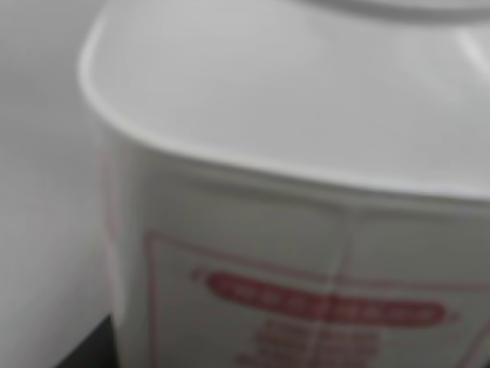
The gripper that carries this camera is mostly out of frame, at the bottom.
Operator: Tell me how to nudge the arm so it's aiming right at the bottle at (360, 148). (in cm)
Robot: 2.7 cm right; 2.3 cm up
Operator: Distance the end effector must still advance to draw even with the bottle at (360, 148)? (in cm)
Robot: 6.7 cm
